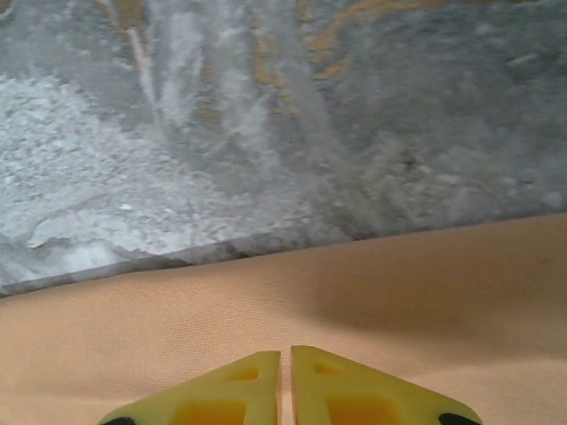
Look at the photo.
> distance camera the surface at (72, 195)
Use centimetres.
13.1 cm or so.
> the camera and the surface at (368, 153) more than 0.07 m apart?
Yep
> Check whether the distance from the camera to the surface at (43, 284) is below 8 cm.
Nope
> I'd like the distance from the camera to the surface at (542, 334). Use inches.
Around 3.6 in.
